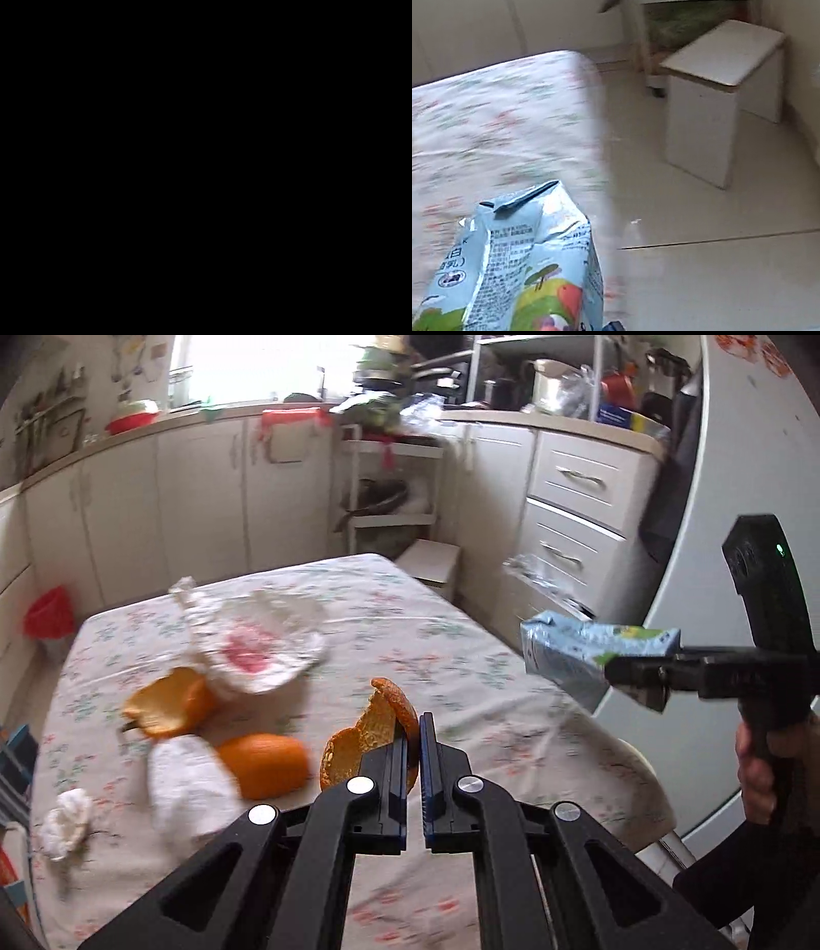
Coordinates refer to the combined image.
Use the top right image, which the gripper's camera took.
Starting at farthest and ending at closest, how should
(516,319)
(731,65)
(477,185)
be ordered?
(731,65) → (477,185) → (516,319)

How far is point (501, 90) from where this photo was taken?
40.9cm

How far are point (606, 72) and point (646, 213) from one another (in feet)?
2.201

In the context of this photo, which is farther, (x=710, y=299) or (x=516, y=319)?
(x=710, y=299)

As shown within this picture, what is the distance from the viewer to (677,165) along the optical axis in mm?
947

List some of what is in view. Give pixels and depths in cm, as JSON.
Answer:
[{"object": "white stool", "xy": [723, 101], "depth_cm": 76.0}]

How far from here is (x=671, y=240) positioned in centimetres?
77.8

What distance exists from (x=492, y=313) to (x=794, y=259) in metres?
0.751

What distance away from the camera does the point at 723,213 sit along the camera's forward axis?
0.825 m

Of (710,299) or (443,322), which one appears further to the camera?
(710,299)

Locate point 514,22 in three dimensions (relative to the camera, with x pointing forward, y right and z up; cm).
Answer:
(125.7, -31.5, 50.2)

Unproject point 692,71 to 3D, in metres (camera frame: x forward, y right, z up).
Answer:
(0.767, 0.161, 0.189)

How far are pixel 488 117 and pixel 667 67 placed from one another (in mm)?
506

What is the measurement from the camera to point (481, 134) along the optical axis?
0.349 metres

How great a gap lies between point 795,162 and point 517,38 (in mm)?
968

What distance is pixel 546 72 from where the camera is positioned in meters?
0.425

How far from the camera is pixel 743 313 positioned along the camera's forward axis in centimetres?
63.9

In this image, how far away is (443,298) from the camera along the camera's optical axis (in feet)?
0.333
